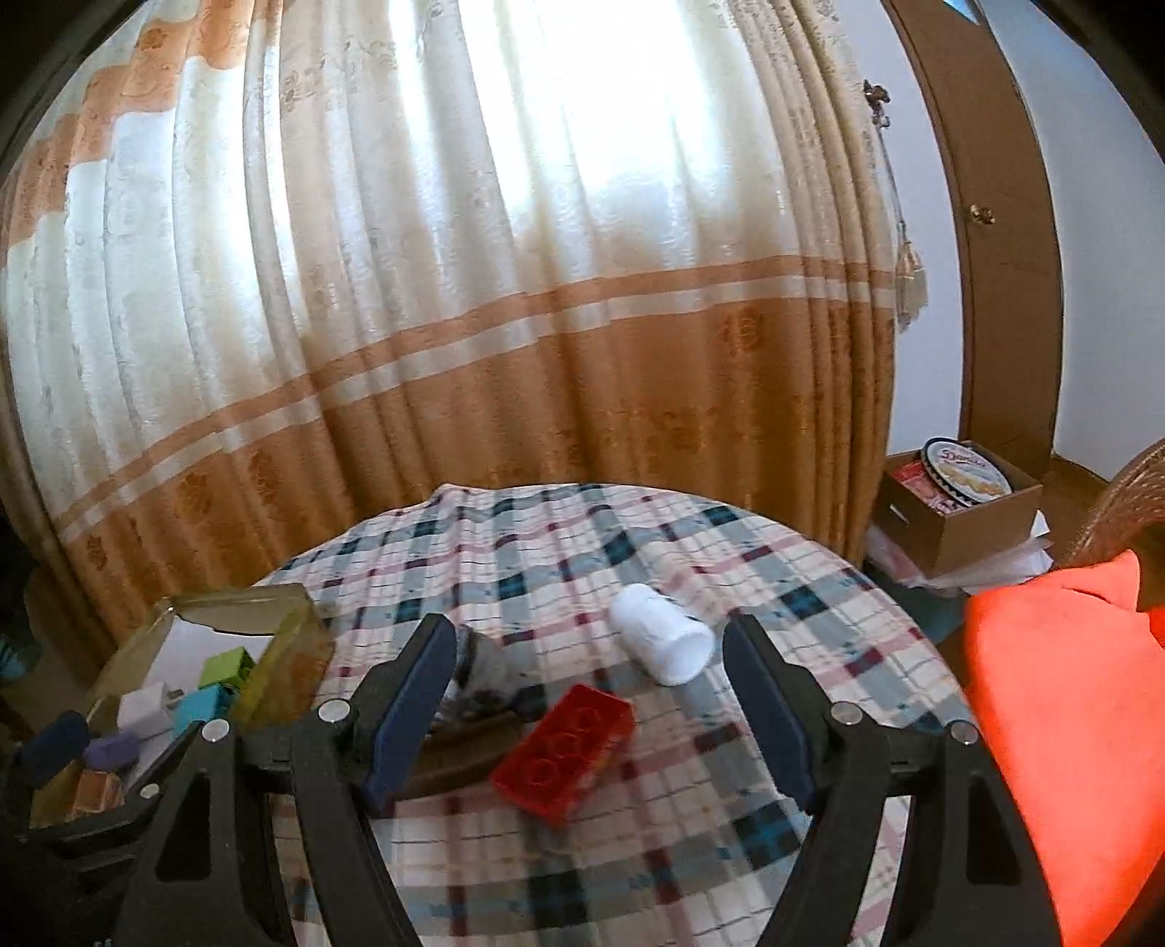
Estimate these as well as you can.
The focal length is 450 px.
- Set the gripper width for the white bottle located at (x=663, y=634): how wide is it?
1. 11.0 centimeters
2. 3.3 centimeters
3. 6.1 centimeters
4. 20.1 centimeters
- 2
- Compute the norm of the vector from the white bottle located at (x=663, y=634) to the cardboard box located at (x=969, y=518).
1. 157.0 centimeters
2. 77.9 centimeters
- 2
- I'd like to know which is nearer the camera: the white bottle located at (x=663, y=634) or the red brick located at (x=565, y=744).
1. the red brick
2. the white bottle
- 1
